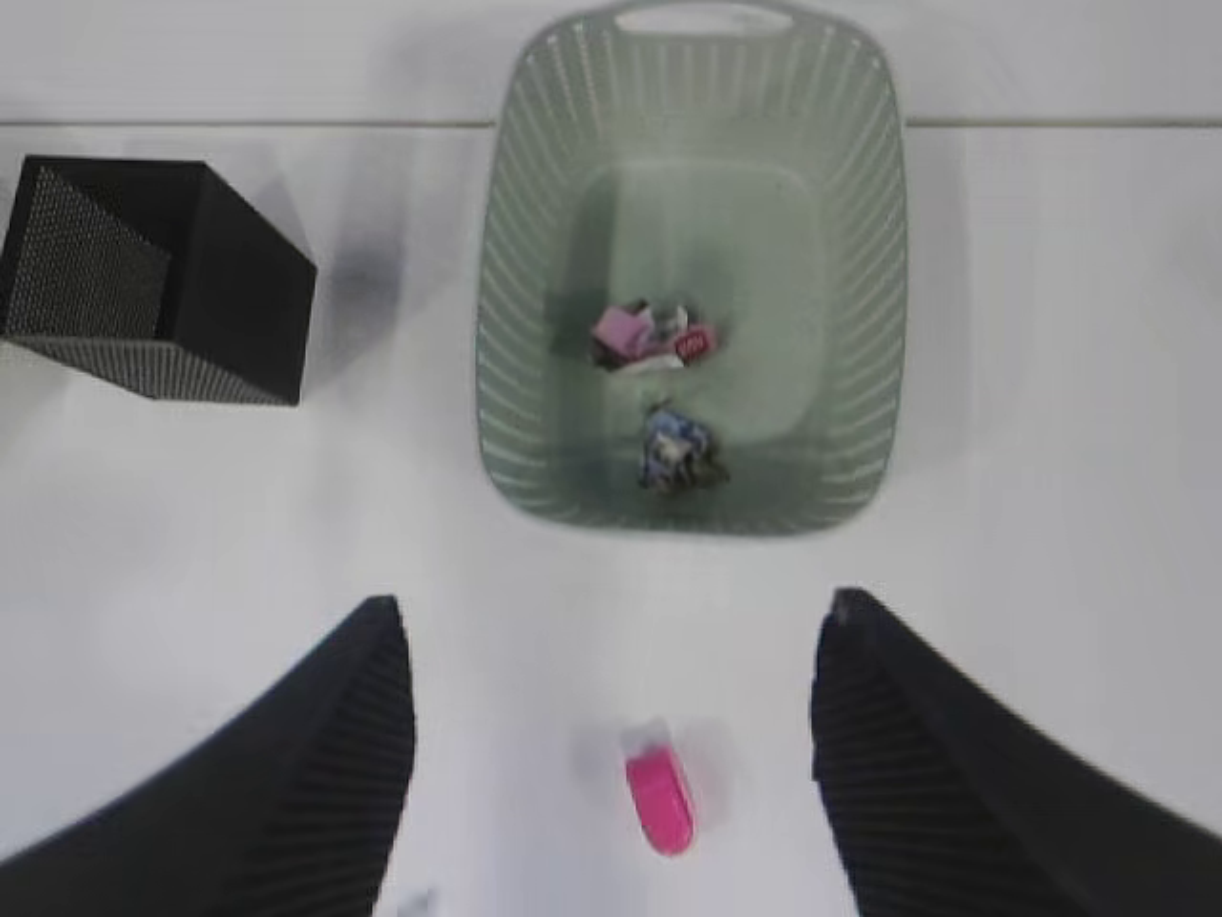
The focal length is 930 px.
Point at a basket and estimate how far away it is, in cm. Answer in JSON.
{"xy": [545, 287], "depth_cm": 43.0}
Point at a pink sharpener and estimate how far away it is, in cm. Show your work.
Position in the image: (661, 795)
Edge pixels: (645, 748), (680, 853)
Span in the image = sqrt((680 - 645)**2 + (853 - 748)**2) = 111 px
True span ~ 4.1 cm
Distance from the camera = focal length * true span / span in the image = 930 * 4.1 / 111 = 34.4 cm
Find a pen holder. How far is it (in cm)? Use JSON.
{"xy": [153, 277], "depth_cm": 43.4}
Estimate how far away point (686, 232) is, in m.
0.440
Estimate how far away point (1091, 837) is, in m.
0.068
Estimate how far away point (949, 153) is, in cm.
43.9
